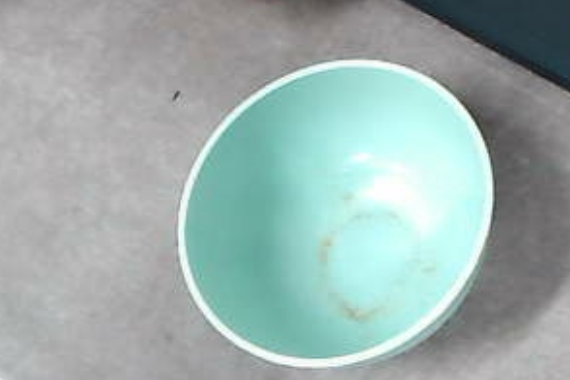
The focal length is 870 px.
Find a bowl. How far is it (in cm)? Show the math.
Position in the image: (336, 208)
Edges: (335, 63), (335, 365)
Size in the image = 365 - 63 = 302 px
Actual size: about 11.6 cm
Distance from the camera = focal length * actual size / size in the image = 870 * 11.6 / 302 = 33.4 cm
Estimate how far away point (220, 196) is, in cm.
34.3
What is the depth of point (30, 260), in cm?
41.5
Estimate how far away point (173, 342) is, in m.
0.379
